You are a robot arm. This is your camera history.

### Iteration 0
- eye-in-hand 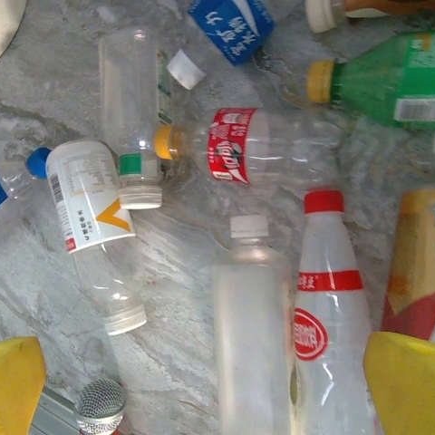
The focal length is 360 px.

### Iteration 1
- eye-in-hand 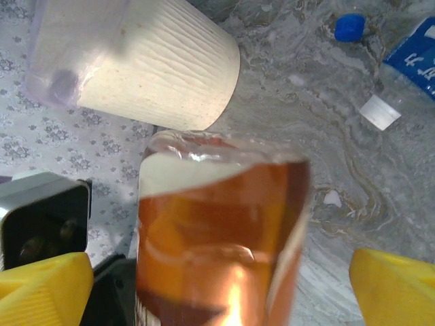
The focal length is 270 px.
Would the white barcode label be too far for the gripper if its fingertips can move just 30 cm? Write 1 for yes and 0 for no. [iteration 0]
0
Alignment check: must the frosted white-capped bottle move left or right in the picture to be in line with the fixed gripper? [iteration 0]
left
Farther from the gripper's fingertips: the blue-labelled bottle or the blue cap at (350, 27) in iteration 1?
blue cap
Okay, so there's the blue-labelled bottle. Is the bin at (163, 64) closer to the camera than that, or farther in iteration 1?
farther
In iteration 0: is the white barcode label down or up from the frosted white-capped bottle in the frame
up
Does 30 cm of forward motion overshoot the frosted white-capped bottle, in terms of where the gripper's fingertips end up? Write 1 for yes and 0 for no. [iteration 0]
1
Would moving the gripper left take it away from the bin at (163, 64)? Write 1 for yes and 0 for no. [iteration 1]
0
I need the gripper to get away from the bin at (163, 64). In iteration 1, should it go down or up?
down
